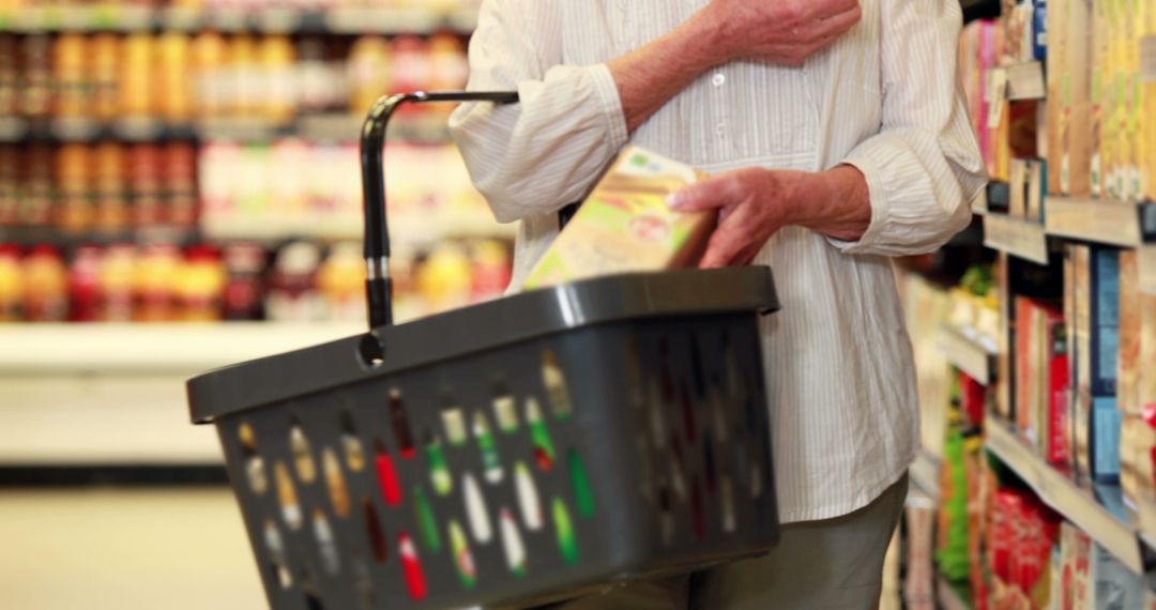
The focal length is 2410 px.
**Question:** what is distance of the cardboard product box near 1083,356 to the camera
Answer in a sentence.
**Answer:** The cardboard product box near 1083,356 appears at a camera distance of 2.57 m.

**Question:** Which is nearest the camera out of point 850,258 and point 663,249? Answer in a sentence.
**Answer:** The nearer to the camera, of point 850,258 and point 663,249, is point 663,249.

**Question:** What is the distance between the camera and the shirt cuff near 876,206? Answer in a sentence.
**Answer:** The shirt cuff near 876,206 appears at a camera distance of 1.98 m.

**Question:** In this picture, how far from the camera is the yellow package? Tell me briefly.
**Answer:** The scene depth at the yellow package is 1.79 m.

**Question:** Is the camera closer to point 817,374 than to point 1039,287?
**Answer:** Yes.

